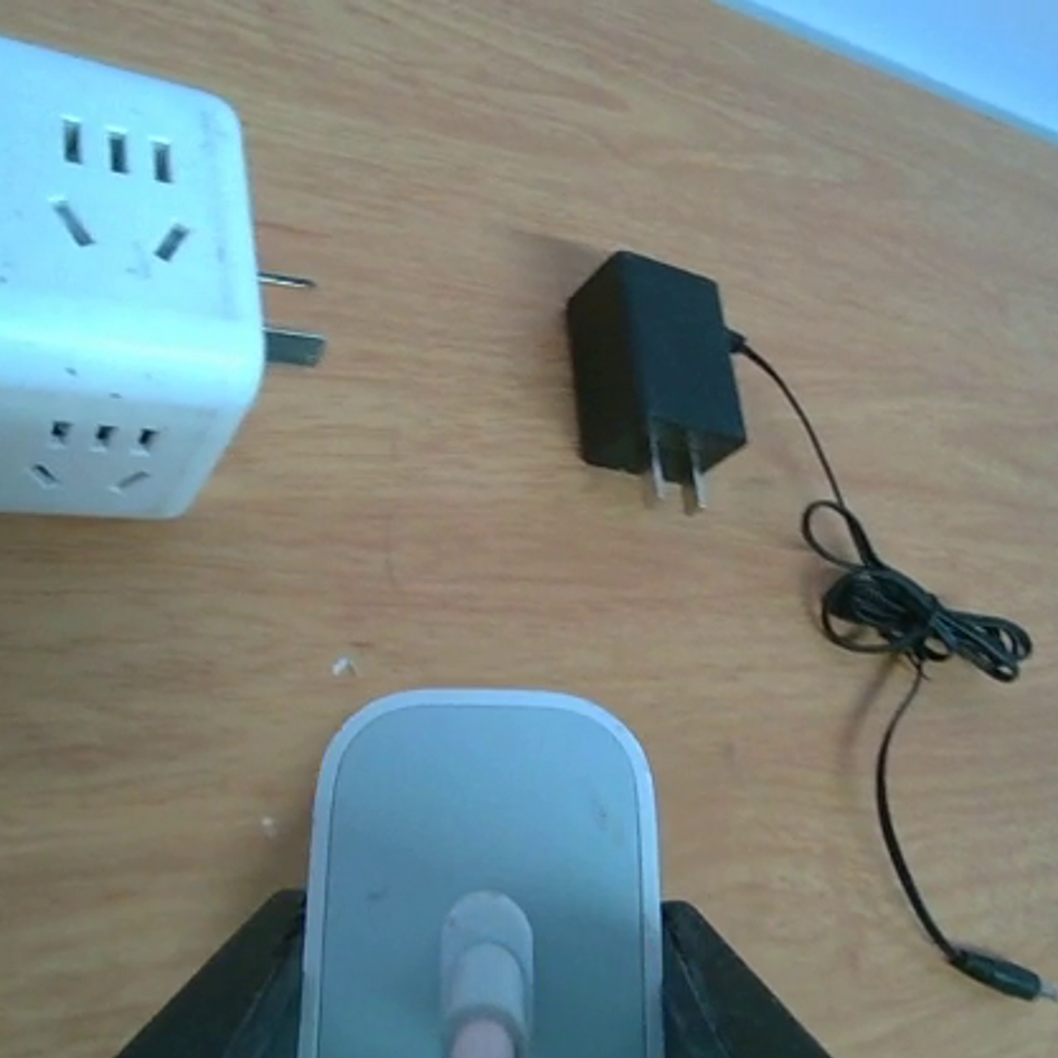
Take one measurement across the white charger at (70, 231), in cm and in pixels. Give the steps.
Real size ≈ 7.1 cm
Edge pixels: (59, 514), (77, 60)
Size in pixels = √((77 − 59)² + (514 − 60)²) = 454 px
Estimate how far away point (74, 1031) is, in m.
0.154
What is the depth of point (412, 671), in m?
0.206
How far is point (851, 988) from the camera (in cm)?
23.5
